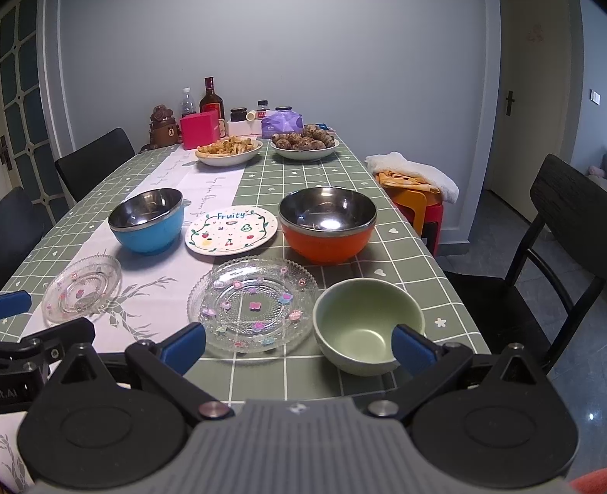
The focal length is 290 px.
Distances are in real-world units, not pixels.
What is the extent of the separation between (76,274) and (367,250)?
1.527 feet

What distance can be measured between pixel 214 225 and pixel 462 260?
1.541 meters

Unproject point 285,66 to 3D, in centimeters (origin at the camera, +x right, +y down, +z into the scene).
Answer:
(-6.9, -73.2, 100.6)

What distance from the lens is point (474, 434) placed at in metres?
0.041

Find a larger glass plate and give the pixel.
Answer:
(253,304)

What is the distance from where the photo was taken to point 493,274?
4.691ft

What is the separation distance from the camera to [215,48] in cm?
92.7

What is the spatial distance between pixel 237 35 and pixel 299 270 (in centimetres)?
106.3

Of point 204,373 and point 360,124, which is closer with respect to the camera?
point 204,373

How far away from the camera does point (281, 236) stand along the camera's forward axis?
44.3 centimetres

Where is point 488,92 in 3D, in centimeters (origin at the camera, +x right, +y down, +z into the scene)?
(92.5, -78.0, 107.1)

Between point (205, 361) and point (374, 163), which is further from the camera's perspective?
point (374, 163)

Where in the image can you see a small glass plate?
(80,288)

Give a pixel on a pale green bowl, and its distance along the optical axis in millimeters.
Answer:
[368,325], 280 millimeters

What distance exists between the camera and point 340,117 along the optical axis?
45.20 inches

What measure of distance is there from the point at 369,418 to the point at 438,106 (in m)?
1.433

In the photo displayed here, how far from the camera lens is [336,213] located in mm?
411

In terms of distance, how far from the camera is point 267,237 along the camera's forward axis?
0.416m

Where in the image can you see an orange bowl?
(327,224)

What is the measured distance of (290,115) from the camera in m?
0.949

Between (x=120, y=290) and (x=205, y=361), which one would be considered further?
(x=120, y=290)

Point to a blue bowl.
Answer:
(147, 221)
